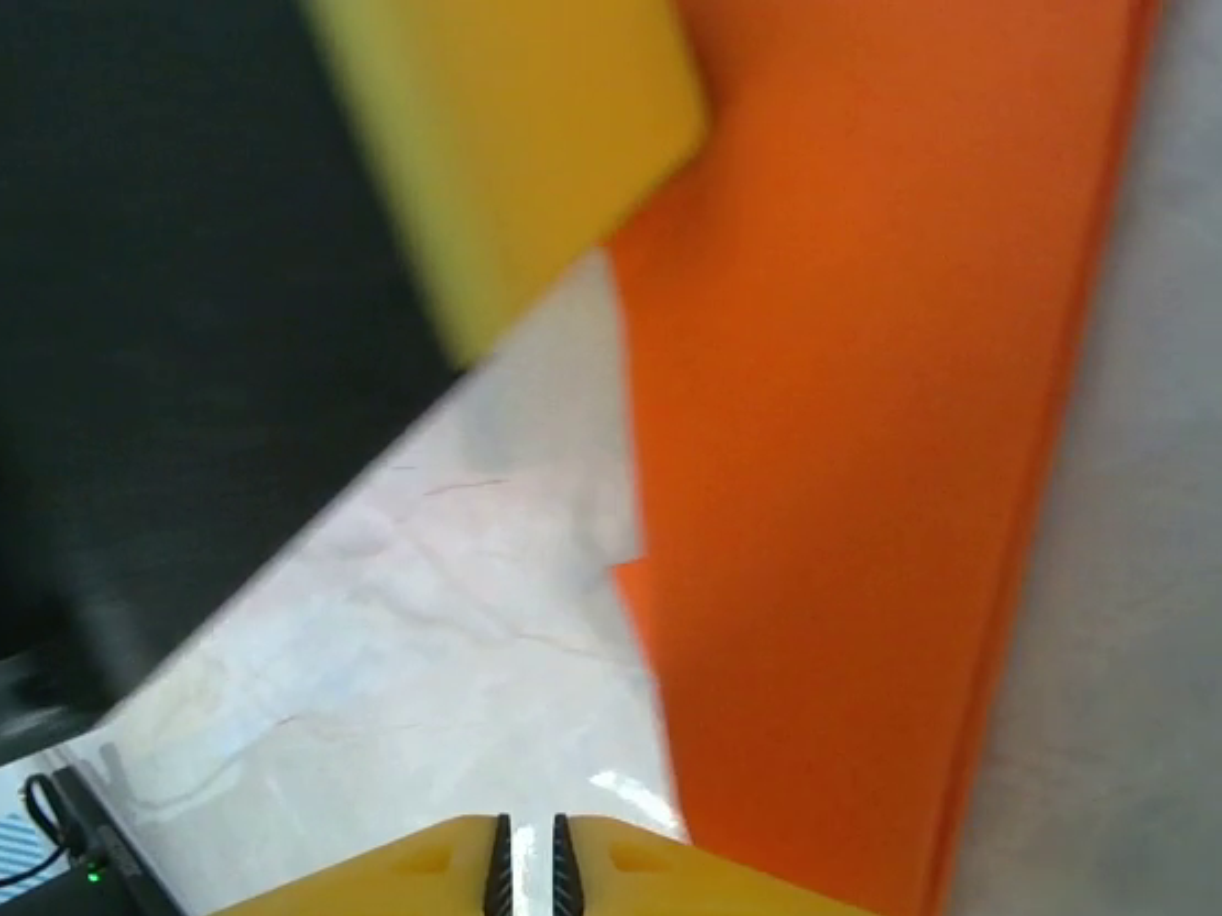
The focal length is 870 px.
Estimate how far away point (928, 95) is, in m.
0.067
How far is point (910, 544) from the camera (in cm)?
7.8
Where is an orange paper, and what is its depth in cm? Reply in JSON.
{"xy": [859, 285], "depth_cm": 7.5}
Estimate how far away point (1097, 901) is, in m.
0.076
